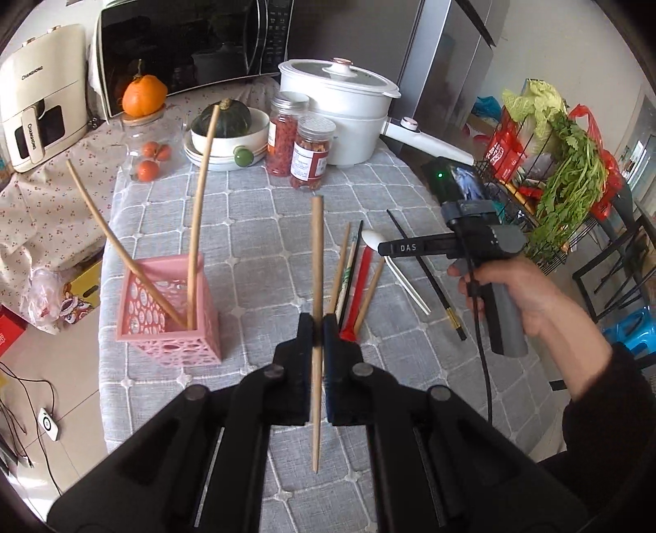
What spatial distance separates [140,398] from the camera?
182 mm

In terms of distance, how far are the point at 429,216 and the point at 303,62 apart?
1.299 feet

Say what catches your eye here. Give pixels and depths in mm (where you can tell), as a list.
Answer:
- wooden chopstick (316, 262): 140 mm
- table (254, 204): 371 mm
- pink holder (173, 324)

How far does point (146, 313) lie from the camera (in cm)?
19.0

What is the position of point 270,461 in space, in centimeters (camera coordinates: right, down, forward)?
(-4.3, 19.0, 17.5)

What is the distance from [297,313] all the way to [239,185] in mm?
238

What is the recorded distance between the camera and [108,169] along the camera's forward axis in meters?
0.39

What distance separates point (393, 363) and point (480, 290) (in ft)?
0.41

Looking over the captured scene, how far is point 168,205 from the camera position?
0.34m

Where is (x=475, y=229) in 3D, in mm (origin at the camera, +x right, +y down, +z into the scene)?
(135, -24, 183)

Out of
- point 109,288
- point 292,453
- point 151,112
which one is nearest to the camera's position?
point 292,453

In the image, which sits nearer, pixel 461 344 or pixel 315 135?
pixel 461 344

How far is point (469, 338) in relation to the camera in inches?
11.23

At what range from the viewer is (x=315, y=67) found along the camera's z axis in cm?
38.2

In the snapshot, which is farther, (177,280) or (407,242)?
(407,242)

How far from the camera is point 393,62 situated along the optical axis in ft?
1.56

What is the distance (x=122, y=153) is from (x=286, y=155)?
0.39 metres

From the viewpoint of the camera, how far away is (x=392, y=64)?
19.04 inches
